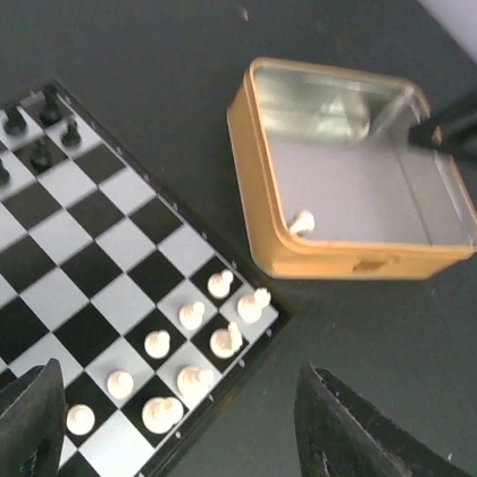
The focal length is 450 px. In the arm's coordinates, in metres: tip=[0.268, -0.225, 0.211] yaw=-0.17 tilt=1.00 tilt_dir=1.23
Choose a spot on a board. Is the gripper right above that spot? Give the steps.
Board: pixel (75, 259)
Going straight down, the gripper lands at: (96, 454)
Offset right in the picture ≈ -0.028 m
Offset up in the picture ≈ 0.119 m
Picture right, in the arm's axes = (cos(yaw), sin(yaw)) = (cos(-0.17), sin(-0.17)) = (0.986, -0.169)
Picture up, in the arm's axes = (-sin(yaw), cos(yaw)) = (0.169, 0.986)
Move = offset right × picture right + offset up × picture up = -0.028 × (0.986, -0.169) + 0.119 × (0.169, 0.986) = (-0.007, 0.122) m
Target = tip + move = (0.268, -0.225) + (-0.007, 0.122) = (0.261, -0.103) m
Length of the move = √((-0.007)² + 0.122²) = 0.122 m
Lined up (within 0.02 m)? 0.122 ≥ 0.02, so no
